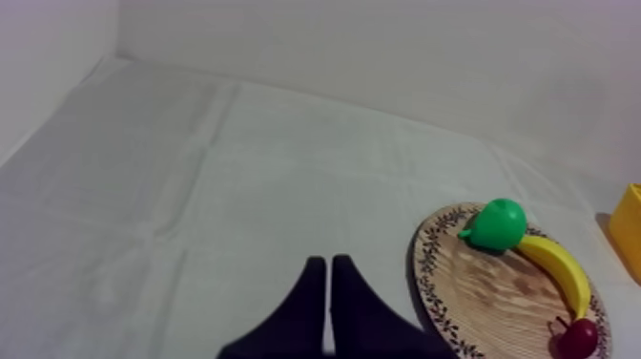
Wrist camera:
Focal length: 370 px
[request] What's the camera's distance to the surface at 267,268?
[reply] 34.2 cm
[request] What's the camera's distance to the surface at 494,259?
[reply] 43.2 cm
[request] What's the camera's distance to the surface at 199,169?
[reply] 43.1 cm
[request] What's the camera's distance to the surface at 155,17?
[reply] 58.7 cm
